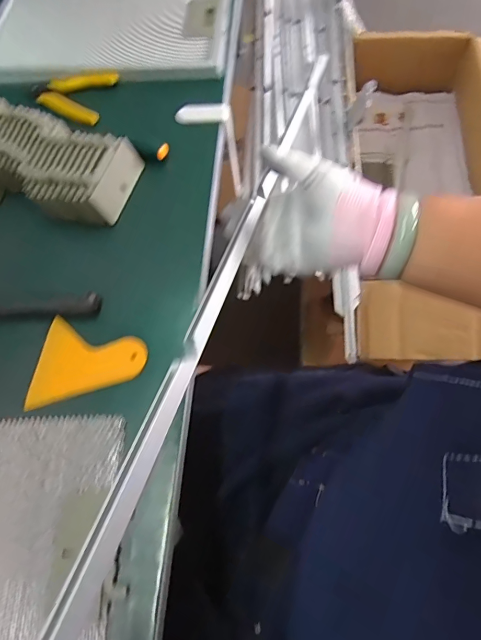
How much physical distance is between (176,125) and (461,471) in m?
0.48

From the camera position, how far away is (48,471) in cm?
34.6

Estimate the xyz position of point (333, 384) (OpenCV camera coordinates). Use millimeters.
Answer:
(95, 66, 422)

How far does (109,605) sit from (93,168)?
0.39 meters

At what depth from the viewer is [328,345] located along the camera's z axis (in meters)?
0.79

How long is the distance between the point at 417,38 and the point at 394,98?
112mm

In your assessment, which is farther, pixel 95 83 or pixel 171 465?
pixel 95 83

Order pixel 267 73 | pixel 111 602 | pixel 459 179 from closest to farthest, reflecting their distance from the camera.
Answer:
1. pixel 111 602
2. pixel 267 73
3. pixel 459 179

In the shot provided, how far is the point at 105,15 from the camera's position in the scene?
2.228 ft

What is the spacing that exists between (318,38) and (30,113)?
0.58 m

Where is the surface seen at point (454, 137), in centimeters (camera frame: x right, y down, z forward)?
(45.4, -38.8, 87.7)

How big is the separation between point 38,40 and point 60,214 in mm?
487

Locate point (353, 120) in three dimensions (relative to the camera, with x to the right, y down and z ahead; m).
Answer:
(0.191, -0.337, 0.698)

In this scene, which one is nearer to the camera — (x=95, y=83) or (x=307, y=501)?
(x=307, y=501)

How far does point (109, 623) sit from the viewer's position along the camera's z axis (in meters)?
0.30

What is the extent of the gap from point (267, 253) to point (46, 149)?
262 mm

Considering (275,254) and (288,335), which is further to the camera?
(288,335)

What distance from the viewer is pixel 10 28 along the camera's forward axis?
0.70 metres

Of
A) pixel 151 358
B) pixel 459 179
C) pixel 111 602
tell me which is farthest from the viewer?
pixel 459 179

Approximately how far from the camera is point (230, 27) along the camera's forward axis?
575 mm

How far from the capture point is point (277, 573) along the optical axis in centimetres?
33.1

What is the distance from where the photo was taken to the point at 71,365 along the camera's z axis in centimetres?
38.0

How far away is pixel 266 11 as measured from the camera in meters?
0.77
